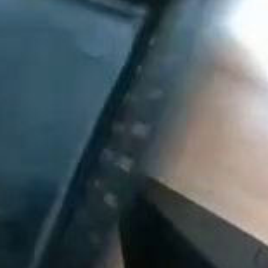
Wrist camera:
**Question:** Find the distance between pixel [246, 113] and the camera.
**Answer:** Looks like 14.1 cm.

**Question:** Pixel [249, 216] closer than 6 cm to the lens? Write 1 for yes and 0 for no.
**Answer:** 0

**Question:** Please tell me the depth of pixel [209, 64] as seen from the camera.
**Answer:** That's 14.4 cm.

